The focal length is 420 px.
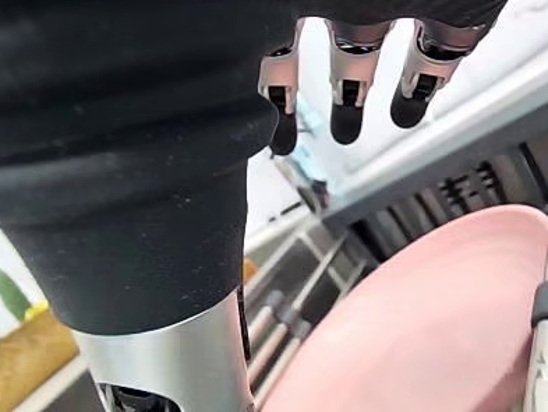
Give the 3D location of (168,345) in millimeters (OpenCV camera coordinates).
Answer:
(-18, 24, 71)

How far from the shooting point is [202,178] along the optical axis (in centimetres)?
6.3

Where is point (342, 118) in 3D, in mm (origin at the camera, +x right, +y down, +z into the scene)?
(32, -40, 198)

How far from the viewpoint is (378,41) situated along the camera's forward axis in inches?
5.75

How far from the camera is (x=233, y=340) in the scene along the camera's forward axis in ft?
0.257

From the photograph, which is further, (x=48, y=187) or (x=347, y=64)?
(x=347, y=64)

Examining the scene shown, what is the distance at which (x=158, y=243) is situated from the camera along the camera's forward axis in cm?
6.5

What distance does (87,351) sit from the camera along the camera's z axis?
0.243 feet

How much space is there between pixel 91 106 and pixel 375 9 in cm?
6.1

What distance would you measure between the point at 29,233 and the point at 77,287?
0.011m

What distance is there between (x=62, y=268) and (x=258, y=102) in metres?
0.039

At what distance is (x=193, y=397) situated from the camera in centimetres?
7.4

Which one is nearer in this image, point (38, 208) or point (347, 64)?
point (38, 208)

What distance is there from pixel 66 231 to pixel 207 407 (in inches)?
1.55

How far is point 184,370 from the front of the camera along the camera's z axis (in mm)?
73

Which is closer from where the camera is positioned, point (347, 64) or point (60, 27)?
point (60, 27)

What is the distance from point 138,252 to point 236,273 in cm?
1.8

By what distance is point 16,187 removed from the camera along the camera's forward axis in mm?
57

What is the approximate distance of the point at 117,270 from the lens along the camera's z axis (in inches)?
2.59

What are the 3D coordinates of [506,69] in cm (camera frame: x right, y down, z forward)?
(22.6, -13.2, 40.9)
